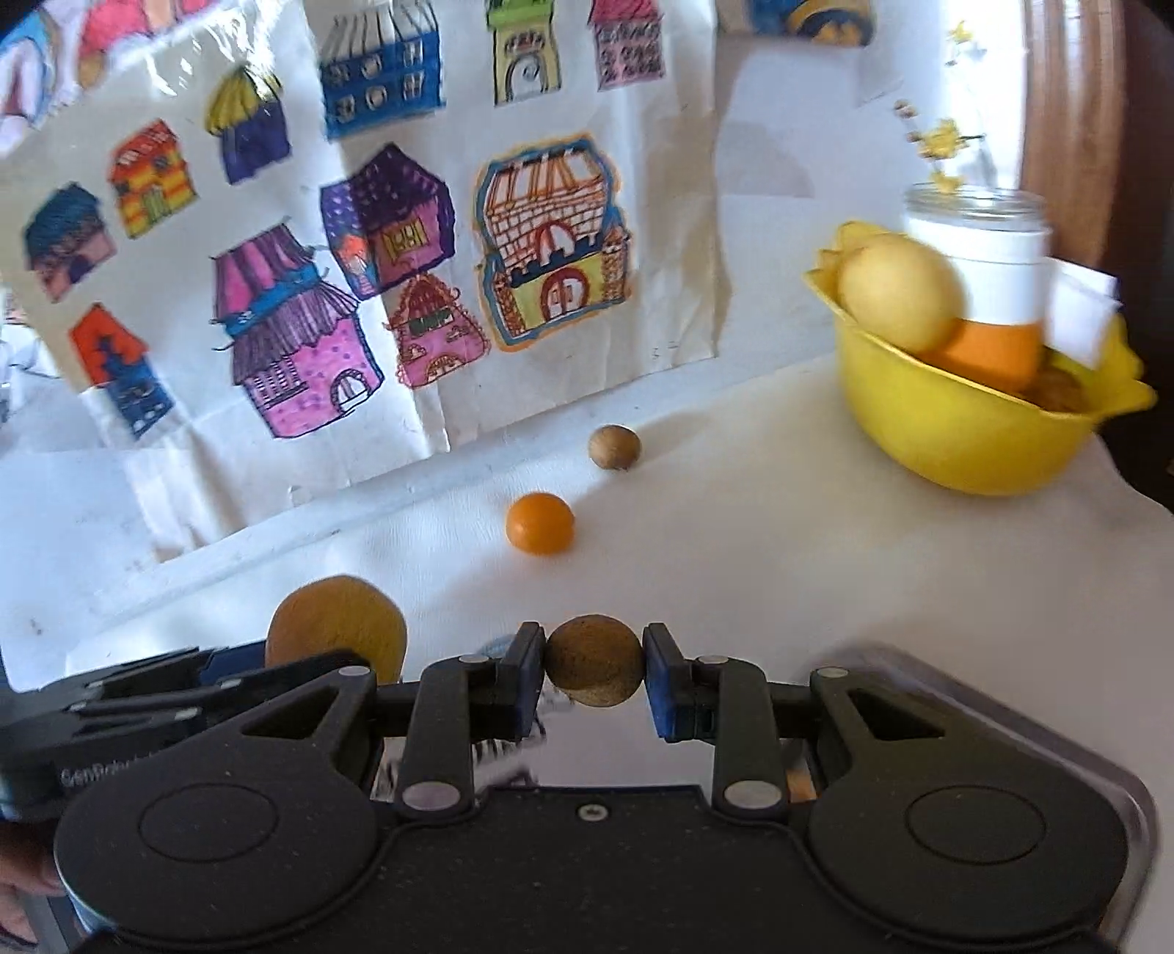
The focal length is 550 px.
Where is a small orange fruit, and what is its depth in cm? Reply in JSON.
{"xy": [541, 522], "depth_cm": 27.4}
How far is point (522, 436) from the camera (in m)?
0.326
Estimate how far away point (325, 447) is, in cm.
27.5
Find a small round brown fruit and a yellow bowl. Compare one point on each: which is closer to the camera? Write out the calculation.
Small round brown fruit: at (595, 670), depth ≈ 12.4 cm
Yellow bowl: at (953, 434), depth ≈ 22.6 cm
Compare the depths: 12.4 < 22.6
Closer to the camera: small round brown fruit
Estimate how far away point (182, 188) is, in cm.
15.6
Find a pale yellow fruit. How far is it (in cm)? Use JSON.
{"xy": [898, 290], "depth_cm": 19.7}
